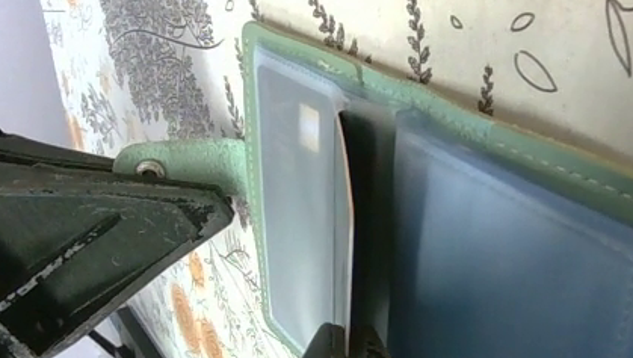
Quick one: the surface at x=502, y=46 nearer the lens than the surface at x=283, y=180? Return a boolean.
True
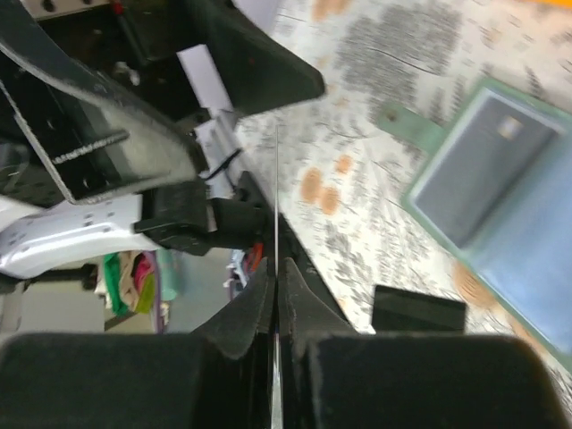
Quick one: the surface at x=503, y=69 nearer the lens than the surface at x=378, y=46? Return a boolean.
True
